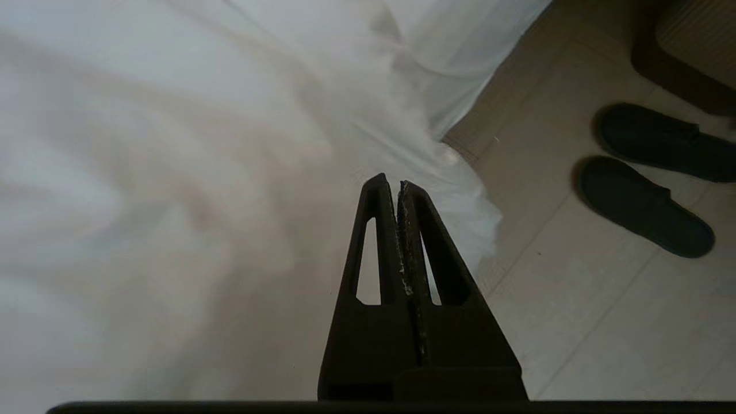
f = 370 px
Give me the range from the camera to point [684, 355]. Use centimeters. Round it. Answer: 74 cm.
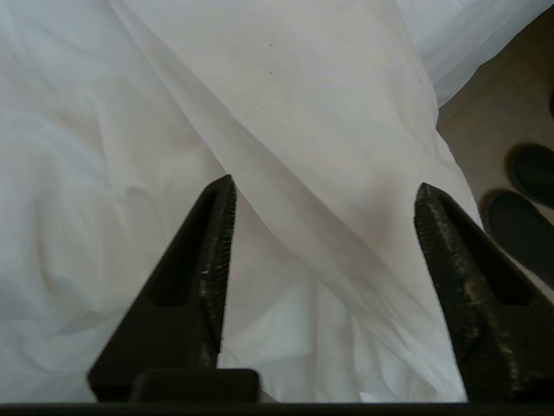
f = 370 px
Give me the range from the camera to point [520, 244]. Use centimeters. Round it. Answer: 75 cm.
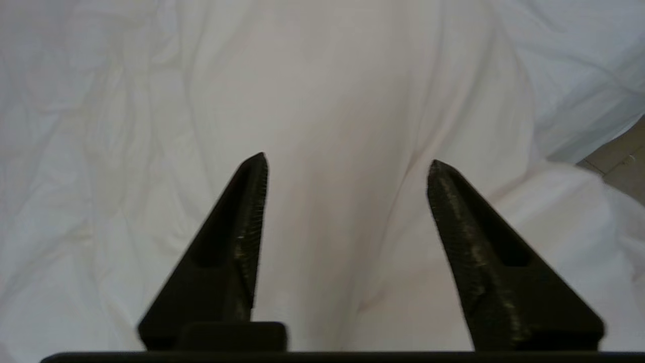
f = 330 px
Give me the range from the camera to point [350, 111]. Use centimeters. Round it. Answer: 30 cm.
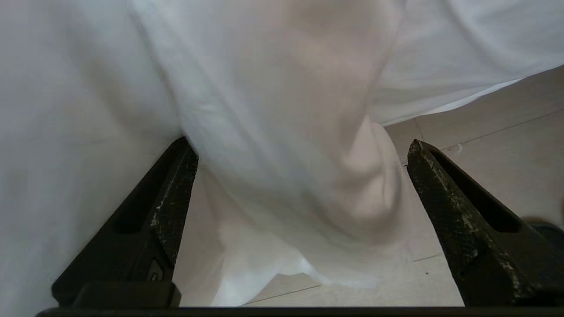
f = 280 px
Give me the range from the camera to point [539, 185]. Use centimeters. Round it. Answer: 53 cm.
